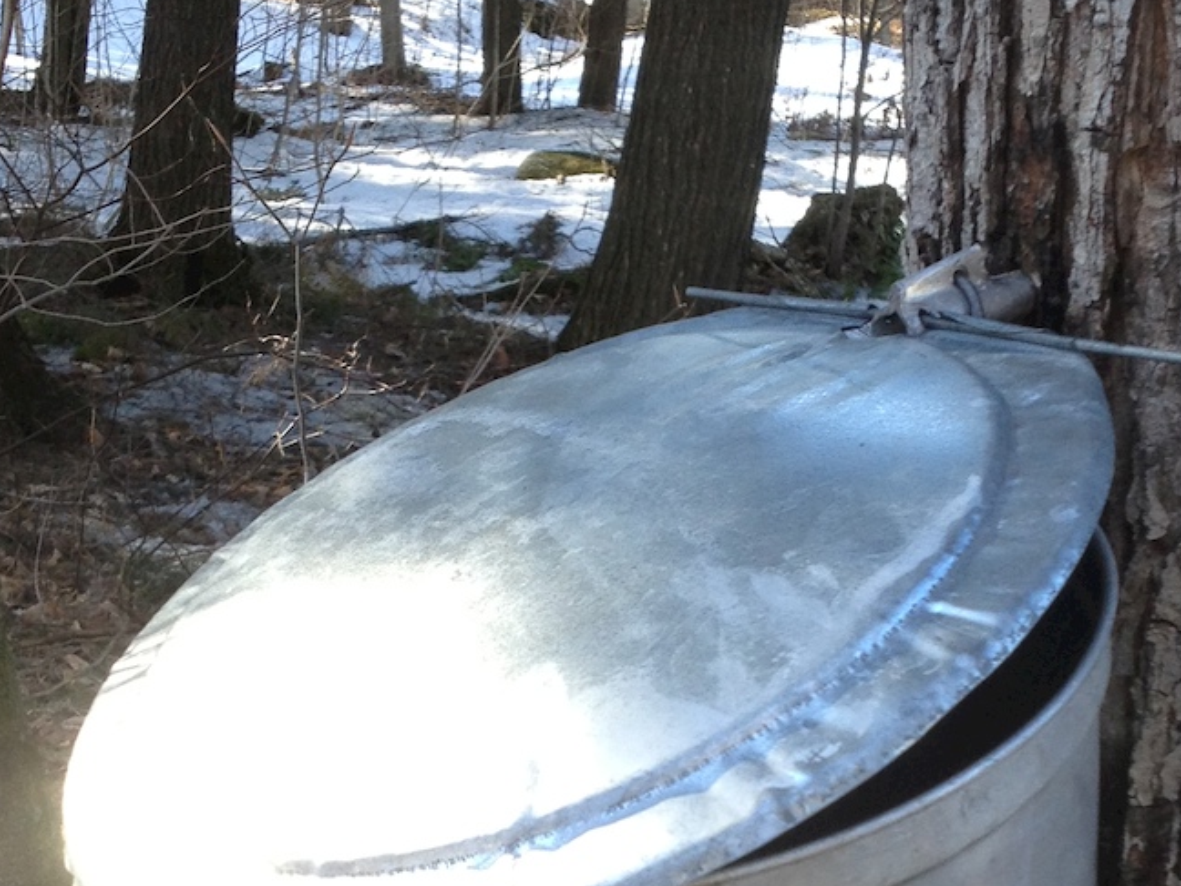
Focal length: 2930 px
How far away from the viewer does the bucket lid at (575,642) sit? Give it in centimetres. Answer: 81.2
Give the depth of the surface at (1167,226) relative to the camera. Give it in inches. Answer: 36.5
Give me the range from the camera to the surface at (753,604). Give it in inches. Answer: 31.8
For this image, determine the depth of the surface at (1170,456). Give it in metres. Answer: 0.927
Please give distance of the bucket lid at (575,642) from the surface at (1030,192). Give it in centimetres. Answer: 25.8
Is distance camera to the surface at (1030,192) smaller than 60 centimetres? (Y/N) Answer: N
